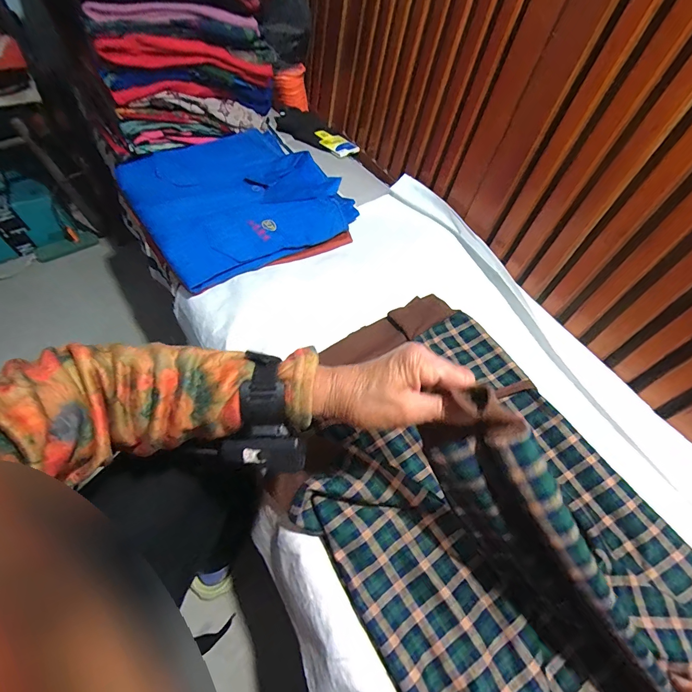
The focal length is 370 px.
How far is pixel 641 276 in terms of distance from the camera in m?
0.467

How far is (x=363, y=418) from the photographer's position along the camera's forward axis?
291mm

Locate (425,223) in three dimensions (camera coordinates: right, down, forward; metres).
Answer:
(0.156, -0.240, 0.727)

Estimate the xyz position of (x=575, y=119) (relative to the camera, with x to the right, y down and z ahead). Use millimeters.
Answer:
(293, -290, 472)

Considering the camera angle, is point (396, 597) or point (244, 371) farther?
point (396, 597)

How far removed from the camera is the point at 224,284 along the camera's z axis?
23.52 inches

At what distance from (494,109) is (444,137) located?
0.106 m

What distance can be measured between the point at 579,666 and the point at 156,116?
39.84 inches

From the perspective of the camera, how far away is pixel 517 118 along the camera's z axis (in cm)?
53.6

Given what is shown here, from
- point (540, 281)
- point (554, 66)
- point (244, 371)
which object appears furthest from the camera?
point (540, 281)

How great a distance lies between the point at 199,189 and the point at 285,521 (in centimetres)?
61.7

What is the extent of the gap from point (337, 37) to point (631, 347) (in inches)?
32.33

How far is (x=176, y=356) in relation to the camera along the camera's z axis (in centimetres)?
30.5

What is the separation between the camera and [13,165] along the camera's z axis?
100.5 cm

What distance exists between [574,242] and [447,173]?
0.853 ft

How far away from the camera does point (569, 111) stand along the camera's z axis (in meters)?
0.474

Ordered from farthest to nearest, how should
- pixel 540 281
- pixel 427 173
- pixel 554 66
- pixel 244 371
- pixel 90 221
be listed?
1. pixel 90 221
2. pixel 427 173
3. pixel 540 281
4. pixel 554 66
5. pixel 244 371

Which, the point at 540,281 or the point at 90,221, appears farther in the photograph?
the point at 90,221

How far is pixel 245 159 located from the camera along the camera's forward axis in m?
0.759

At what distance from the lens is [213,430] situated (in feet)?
1.015

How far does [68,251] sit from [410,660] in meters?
1.348

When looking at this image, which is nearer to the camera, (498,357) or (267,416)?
(267,416)

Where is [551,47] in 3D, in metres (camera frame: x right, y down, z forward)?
(0.262, -0.382, 0.472)
